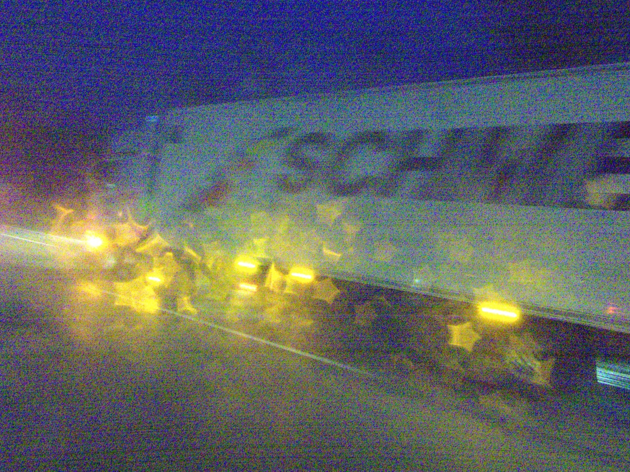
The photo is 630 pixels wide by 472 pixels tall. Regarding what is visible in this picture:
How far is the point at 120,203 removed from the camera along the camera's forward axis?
966 centimetres

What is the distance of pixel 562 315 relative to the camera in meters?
4.56

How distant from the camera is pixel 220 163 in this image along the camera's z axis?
25.7 feet

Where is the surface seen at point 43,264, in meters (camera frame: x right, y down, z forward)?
(-7.73, 0.79, 11.18)

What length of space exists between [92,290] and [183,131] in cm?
393

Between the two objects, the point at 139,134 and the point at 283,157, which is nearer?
the point at 283,157

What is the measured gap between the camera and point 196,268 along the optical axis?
7959mm

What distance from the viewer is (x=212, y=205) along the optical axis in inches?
309

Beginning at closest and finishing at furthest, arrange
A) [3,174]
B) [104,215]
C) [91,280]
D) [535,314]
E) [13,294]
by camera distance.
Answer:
[535,314] < [13,294] < [91,280] < [104,215] < [3,174]

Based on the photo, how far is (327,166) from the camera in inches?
256

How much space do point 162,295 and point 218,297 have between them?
1.56 meters

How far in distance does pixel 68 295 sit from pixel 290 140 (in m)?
5.02

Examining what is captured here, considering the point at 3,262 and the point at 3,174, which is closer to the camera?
the point at 3,262

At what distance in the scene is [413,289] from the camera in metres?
5.51

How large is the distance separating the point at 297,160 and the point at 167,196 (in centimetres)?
354

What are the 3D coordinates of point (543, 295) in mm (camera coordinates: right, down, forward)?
(2785, 700, 4664)

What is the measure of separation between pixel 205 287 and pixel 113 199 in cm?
401

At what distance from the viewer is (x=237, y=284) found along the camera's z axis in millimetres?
7430

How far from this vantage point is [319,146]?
6.59 m

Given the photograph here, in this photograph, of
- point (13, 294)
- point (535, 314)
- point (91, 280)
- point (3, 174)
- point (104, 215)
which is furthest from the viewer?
point (3, 174)

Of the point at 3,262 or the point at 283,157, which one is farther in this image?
the point at 3,262

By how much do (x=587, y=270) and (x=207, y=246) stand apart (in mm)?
6311

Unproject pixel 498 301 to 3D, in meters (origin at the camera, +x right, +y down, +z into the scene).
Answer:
(2.36, 0.82, 4.94)
